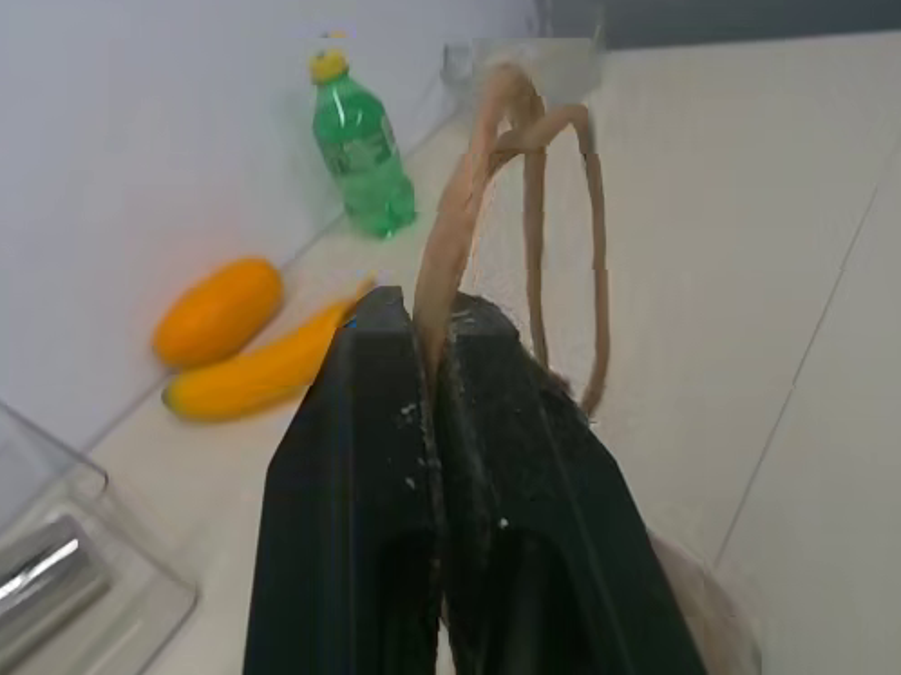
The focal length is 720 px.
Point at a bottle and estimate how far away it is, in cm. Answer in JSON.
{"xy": [350, 122], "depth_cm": 55.7}
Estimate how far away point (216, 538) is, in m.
0.404
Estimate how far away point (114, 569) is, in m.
0.406
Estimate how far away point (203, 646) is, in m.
0.350
